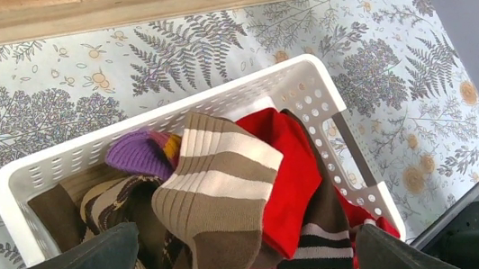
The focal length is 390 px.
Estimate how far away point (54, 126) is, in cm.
33.4
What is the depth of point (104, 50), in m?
0.369
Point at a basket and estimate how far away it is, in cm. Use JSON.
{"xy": [292, 87], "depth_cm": 40.4}
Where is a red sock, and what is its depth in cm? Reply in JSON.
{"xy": [268, 124], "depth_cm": 33.1}
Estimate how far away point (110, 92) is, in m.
0.363
